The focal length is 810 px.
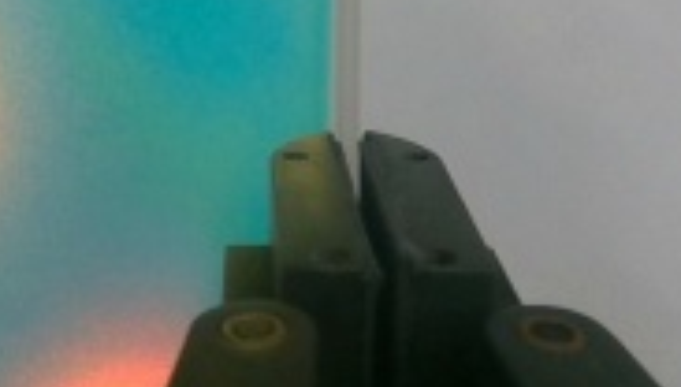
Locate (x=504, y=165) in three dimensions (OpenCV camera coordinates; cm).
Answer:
(4.1, -0.7, 21.0)

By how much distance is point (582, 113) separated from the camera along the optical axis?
21.7 centimetres

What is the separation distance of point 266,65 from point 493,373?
5.2 centimetres

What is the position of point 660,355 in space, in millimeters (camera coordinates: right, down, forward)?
(73, 37, 193)

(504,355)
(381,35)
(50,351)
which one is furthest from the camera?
(381,35)

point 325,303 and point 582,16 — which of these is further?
point 582,16

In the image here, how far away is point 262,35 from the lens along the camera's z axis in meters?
0.10

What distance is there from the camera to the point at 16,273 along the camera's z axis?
0.10 meters

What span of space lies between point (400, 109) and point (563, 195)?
0.05 meters

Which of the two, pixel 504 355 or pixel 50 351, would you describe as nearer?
pixel 504 355

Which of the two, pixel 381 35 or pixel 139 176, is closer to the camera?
pixel 139 176

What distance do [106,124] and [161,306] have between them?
24mm

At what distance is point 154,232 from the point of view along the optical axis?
0.329 feet

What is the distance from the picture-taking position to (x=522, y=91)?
8.61 inches

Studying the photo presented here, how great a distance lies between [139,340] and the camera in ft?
0.32

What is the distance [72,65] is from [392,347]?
0.06 m

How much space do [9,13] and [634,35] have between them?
0.18 meters

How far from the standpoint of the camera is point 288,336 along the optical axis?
0.225 feet

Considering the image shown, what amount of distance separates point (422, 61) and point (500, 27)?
25 millimetres

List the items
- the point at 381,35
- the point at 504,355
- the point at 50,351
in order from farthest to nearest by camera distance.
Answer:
the point at 381,35 → the point at 50,351 → the point at 504,355

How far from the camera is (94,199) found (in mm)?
99

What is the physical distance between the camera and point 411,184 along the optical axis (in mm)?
93

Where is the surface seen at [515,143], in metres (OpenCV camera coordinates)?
(0.044, -0.013, 0.212)
